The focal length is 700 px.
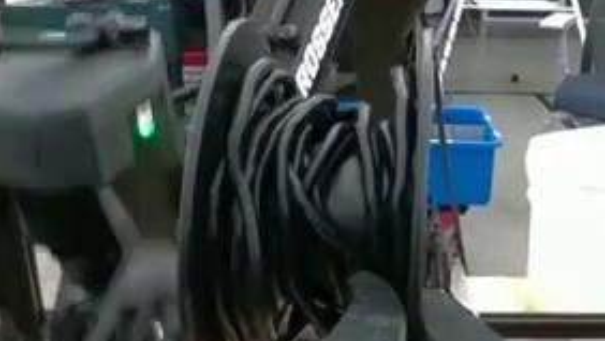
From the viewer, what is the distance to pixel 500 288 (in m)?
0.78

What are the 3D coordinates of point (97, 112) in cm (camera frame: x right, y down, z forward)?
(-6.3, -1.8, 21.9)

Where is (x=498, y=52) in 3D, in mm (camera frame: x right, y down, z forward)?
(1534, -916, 5349)

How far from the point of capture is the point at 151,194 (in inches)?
9.34

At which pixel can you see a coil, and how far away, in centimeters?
[294, 215], 13.3 centimeters

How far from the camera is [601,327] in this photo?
0.68m

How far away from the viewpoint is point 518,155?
3436 mm

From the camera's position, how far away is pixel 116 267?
0.24 metres

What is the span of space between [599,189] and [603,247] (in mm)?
171

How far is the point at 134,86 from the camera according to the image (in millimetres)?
230

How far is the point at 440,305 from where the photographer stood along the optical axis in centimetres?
9.4

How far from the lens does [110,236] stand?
23.6cm

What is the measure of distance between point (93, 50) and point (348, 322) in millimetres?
199
